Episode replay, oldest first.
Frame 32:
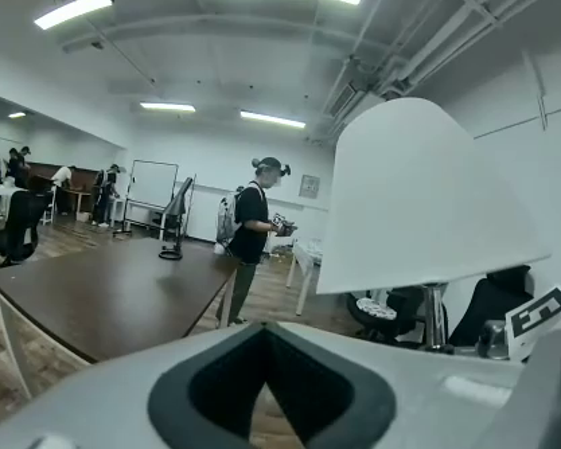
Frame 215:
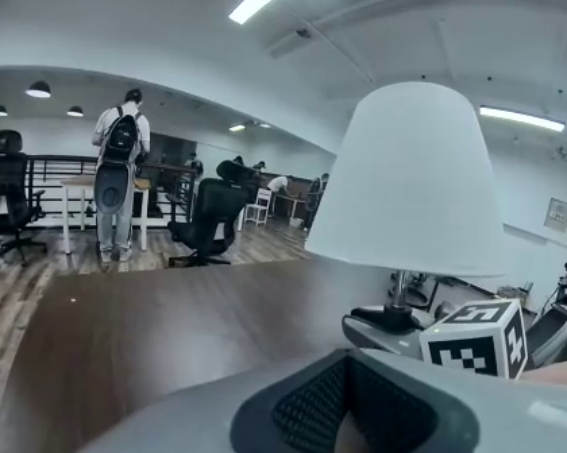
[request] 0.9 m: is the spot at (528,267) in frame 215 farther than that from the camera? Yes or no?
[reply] yes
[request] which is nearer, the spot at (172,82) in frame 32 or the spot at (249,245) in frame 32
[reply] spot at (249,245) in frame 32
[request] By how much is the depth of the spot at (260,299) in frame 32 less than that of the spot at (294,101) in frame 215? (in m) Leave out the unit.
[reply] 1.34
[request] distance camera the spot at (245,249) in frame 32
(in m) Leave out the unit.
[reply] 1.56
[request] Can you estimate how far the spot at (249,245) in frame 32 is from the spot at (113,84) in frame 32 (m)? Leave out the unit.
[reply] 4.78
